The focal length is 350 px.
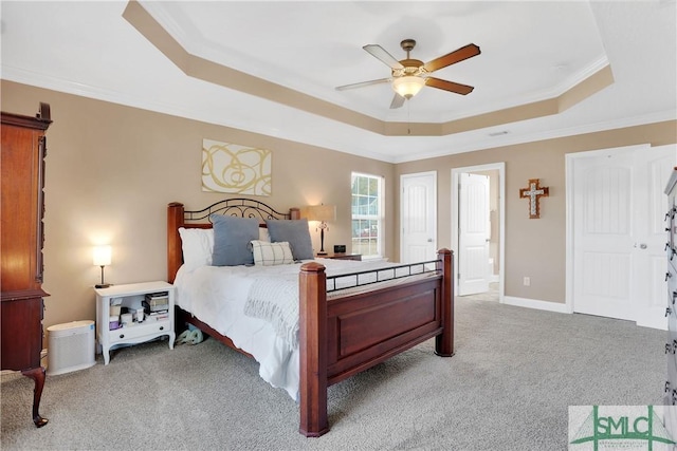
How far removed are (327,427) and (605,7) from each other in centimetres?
288

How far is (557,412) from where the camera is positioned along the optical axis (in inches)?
81.5

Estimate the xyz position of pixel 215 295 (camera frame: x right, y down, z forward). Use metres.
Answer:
(-1.00, 0.56, 2.81)

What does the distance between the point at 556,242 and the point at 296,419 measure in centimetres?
413

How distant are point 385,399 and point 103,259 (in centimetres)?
264

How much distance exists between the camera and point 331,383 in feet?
6.57

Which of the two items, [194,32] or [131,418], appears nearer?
[131,418]

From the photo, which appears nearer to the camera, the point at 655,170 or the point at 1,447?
the point at 1,447

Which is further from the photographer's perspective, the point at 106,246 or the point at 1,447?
the point at 106,246

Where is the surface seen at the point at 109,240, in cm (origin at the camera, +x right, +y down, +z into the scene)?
(-212, 14, 322)

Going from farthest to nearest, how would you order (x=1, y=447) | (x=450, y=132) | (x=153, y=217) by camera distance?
(x=450, y=132) → (x=153, y=217) → (x=1, y=447)

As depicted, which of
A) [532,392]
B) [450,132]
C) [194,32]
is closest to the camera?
[532,392]

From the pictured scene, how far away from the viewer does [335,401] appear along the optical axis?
7.23 feet

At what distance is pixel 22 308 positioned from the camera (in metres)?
1.82

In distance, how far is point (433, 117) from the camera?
484cm

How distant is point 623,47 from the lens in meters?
2.46

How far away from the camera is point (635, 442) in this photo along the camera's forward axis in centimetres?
184

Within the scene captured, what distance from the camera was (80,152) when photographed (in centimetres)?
306

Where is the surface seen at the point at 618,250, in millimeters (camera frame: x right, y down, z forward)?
(3358, 305, 4164)

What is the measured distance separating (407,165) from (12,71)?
515 centimetres

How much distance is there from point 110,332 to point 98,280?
0.61 meters

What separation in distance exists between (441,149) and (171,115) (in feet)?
13.0

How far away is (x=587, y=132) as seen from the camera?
4.32 metres
